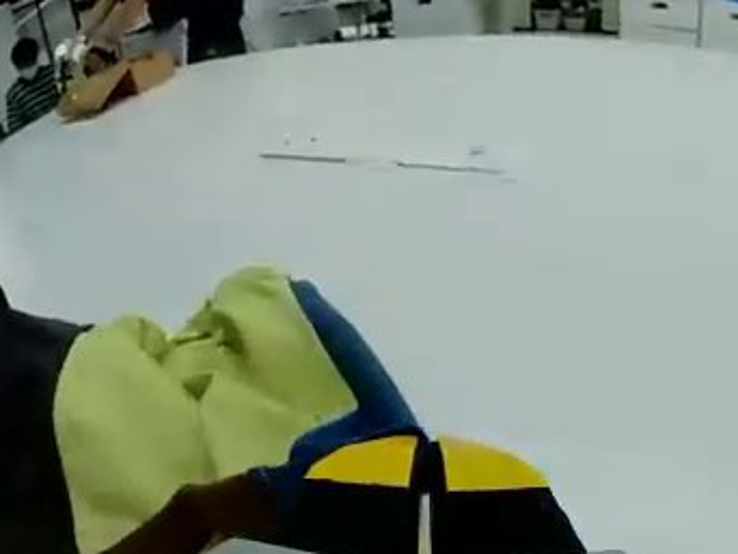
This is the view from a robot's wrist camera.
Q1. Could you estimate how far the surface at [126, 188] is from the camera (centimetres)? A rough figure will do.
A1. About 55 centimetres from the camera.

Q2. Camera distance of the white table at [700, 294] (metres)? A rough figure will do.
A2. Roughly 0.23 metres.

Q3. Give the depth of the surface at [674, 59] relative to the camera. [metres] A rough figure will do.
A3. Approximately 0.56 metres.

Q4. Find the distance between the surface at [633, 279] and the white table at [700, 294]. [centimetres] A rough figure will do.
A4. The distance is about 5 centimetres.

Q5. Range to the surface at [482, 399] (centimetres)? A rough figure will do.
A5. 22 centimetres, roughly.

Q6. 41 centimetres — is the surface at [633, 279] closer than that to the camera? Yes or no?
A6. Yes

